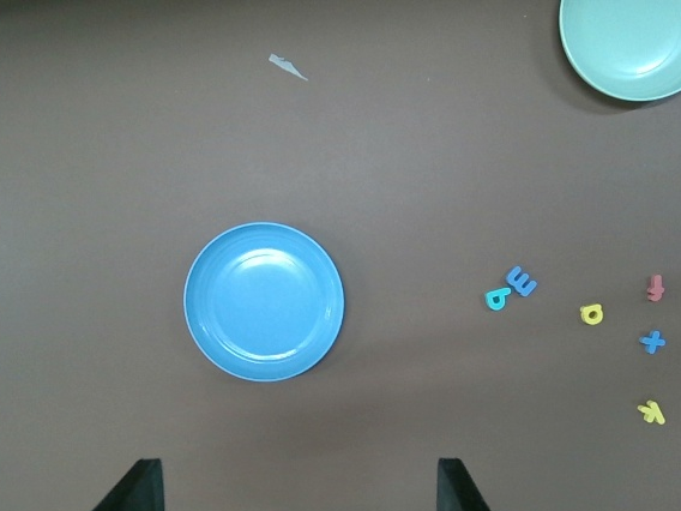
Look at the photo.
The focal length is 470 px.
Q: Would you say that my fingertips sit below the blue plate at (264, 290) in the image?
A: yes
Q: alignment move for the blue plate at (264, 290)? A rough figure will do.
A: 0.07 m left and 0.03 m up
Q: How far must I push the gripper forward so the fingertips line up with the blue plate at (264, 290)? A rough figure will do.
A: roughly 0.43 m
